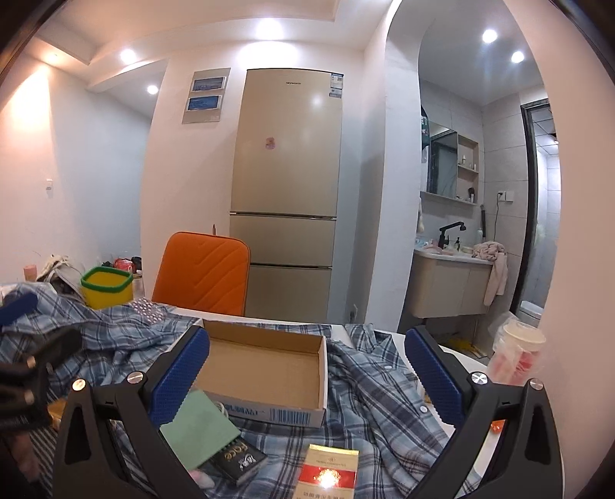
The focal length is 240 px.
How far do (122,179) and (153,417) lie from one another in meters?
3.530

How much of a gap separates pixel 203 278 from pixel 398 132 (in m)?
1.233

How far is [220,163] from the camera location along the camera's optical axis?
1506 mm

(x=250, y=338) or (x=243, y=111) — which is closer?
(x=250, y=338)

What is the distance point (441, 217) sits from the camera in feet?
5.515

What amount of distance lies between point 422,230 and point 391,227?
0.217 m

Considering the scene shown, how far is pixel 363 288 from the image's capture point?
4.705 feet

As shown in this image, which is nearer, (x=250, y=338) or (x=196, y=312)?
(x=250, y=338)

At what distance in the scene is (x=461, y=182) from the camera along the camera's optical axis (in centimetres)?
161.2

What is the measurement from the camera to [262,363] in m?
0.374

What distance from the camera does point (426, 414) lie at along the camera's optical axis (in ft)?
0.800

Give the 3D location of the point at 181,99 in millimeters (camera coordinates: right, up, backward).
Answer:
(-1008, 1279, -1365)

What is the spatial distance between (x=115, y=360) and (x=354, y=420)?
37.0 cm

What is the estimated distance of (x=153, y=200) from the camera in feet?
4.984

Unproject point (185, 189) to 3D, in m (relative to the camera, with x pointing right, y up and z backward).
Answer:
(-0.902, 0.516, -1.523)

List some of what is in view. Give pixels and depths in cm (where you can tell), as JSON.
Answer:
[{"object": "red pack", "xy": [327, 476]}, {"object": "plaid shirt", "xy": [368, 388], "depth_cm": 29.2}, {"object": "plastic cup", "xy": [518, 352]}, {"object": "black notebook", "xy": [234, 461]}, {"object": "box", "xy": [265, 368], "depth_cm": 36.2}]

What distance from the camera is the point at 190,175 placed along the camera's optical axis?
4.943 feet

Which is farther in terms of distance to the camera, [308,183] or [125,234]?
[125,234]
